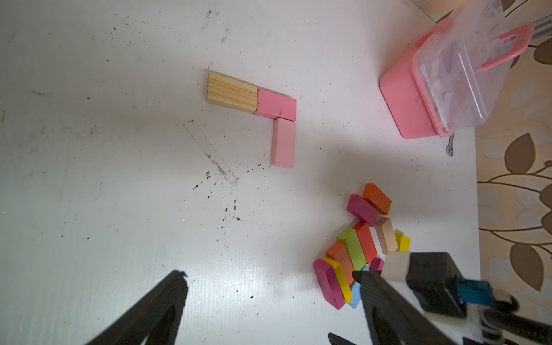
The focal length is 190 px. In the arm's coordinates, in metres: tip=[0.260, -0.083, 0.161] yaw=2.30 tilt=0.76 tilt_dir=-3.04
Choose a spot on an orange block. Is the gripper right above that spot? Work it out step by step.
Orange block: at (372, 195)
Spot straight below the gripper: (213, 233)
Error right in the picture ≈ 0.265 m
Error up in the picture ≈ 0.040 m
Picture right, in the arm's axes = (cos(yaw), sin(yaw)) = (cos(2.30), sin(2.30)) = (-0.666, 0.746)
Picture up, in the arm's axes = (-sin(yaw), cos(yaw)) = (-0.746, -0.666)
Move = error right * picture right + error up * picture up = 0.265 * (-0.666, 0.746) + 0.040 * (-0.746, -0.666) = (-0.206, 0.171) m
Goal = tip + move = (0.260, -0.083) + (-0.206, 0.171) = (0.054, 0.088) m
Distance to move = sqrt((-0.206)^2 + 0.171^2) = 0.268 m
Lined up (within 0.02 m)? 0.268 >= 0.02, so no
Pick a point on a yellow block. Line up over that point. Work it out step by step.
Yellow block: at (342, 279)
Spot straight below the gripper: (213, 233)
Error right in the picture ≈ 0.177 m
Error up in the picture ≈ -0.071 m
Picture right, in the arm's axes = (cos(yaw), sin(yaw)) = (cos(2.30), sin(2.30)) = (-0.666, 0.746)
Picture up, in the arm's axes = (-sin(yaw), cos(yaw)) = (-0.746, -0.666)
Move = error right * picture right + error up * picture up = 0.177 * (-0.666, 0.746) + (-0.071) * (-0.746, -0.666) = (-0.065, 0.179) m
Goal = tip + move = (0.260, -0.083) + (-0.065, 0.179) = (0.195, 0.096) m
Distance to move = sqrt((-0.065)^2 + 0.179^2) = 0.190 m
Lined up before moving (within 0.02 m)? 0.190 >= 0.02, so no
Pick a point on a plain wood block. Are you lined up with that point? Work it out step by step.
Plain wood block: at (233, 94)
Spot straight below the gripper: (213, 233)
Error right in the picture ≈ 0.013 m
Error up in the picture ≈ 0.154 m
Picture right, in the arm's axes = (cos(yaw), sin(yaw)) = (cos(2.30), sin(2.30)) = (-0.666, 0.746)
Picture up, in the arm's axes = (-sin(yaw), cos(yaw)) = (-0.746, -0.666)
Move = error right * picture right + error up * picture up = 0.013 * (-0.666, 0.746) + 0.154 * (-0.746, -0.666) = (-0.124, -0.093) m
Goal = tip + move = (0.260, -0.083) + (-0.124, -0.093) = (0.136, -0.176) m
Distance to move = sqrt((-0.124)^2 + (-0.093)^2) = 0.155 m
Lined up (within 0.02 m)? 0.155 >= 0.02, so no
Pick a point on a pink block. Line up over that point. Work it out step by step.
Pink block: at (277, 105)
Spot straight below the gripper: (213, 233)
Error right in the picture ≈ 0.073 m
Error up in the picture ≈ 0.152 m
Picture right, in the arm's axes = (cos(yaw), sin(yaw)) = (cos(2.30), sin(2.30)) = (-0.666, 0.746)
Picture up, in the arm's axes = (-sin(yaw), cos(yaw)) = (-0.746, -0.666)
Move = error right * picture right + error up * picture up = 0.073 * (-0.666, 0.746) + 0.152 * (-0.746, -0.666) = (-0.162, -0.047) m
Goal = tip + move = (0.260, -0.083) + (-0.162, -0.047) = (0.098, -0.130) m
Distance to move = sqrt((-0.162)^2 + (-0.047)^2) = 0.169 m
Lined up before moving (within 0.02 m)? 0.169 >= 0.02, so no
